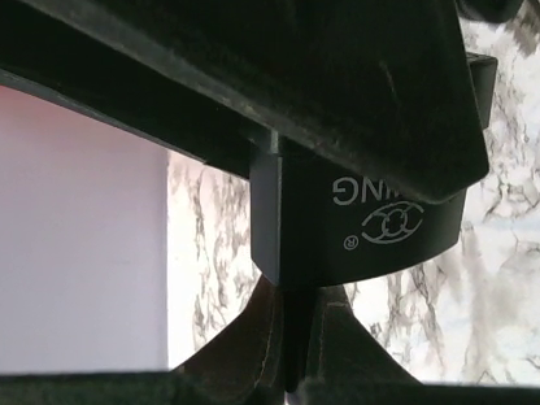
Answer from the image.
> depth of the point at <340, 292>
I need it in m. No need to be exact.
0.12 metres.
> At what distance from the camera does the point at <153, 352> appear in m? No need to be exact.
0.70 metres.
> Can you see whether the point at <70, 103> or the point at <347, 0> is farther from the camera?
The point at <70, 103>.
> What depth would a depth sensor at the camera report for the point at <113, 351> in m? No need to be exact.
0.67 metres.
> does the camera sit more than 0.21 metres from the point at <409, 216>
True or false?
False.
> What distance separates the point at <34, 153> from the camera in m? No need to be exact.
0.63 metres.
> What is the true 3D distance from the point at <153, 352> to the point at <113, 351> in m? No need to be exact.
0.06 metres.
